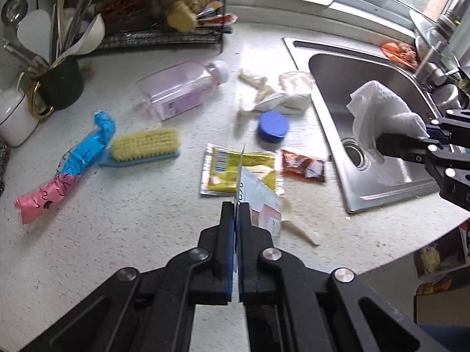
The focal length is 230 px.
[request] The red sauce packet at (302, 167) stays put; if you carried the yellow packet at (221, 165) there, would you move it right or left across the image?
[reply] right
[request] Can you confirm whether the blue cap at (273, 128) is narrower than 10 centimetres? Write 1 for yes and 0 for no.
[reply] 1
[request] For the yellow packet at (221, 165) to reach the location of the blue cap at (273, 128), what distances along the camera's left/right, up/down and forward/back are needed?
[reply] 7.2 centimetres to the right, 5.0 centimetres up and 2.3 centimetres forward
